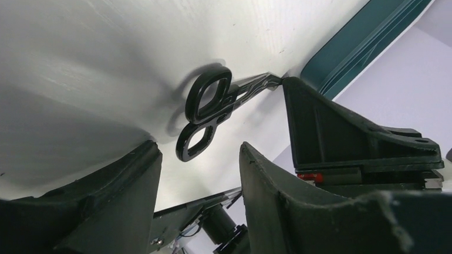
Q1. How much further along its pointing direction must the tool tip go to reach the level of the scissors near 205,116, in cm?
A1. 1.1 cm.

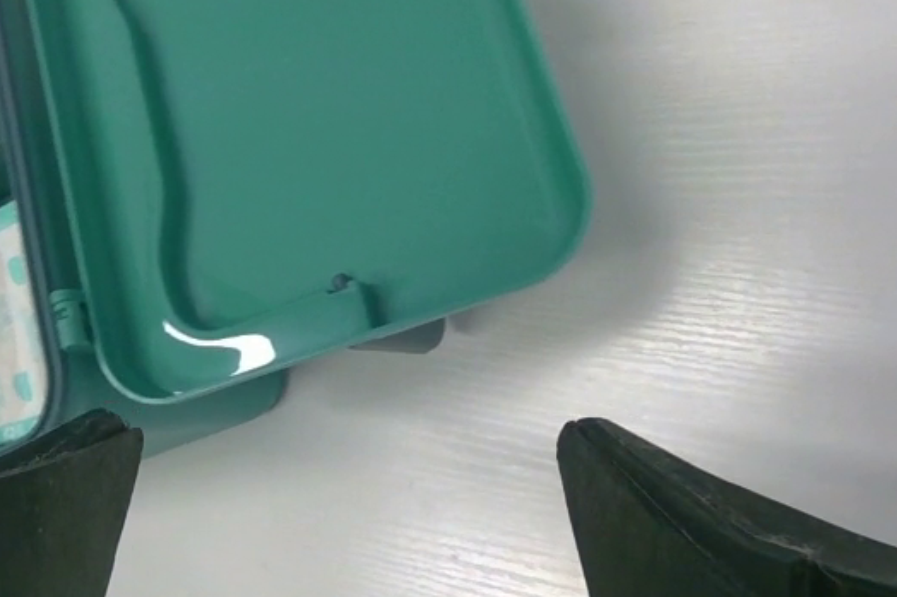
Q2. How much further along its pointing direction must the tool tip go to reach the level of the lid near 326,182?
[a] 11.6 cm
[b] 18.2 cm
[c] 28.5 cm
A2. a

